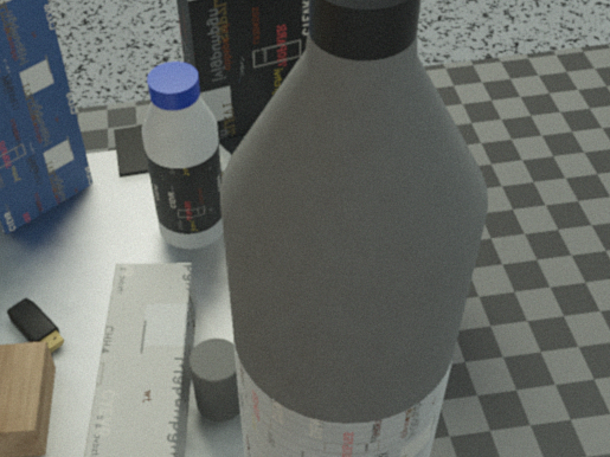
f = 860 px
What is the distance between the camera and the bottle seen at (183, 158)?
Answer: 20.2 in
Find the distance between the block seen at (14, 400) and the bottle seen at (183, 158).
Answer: 6.7 in
Between the block seen at (14, 400) and pixel (82, 114), which is at greater depth?
Answer: Pixel (82, 114)
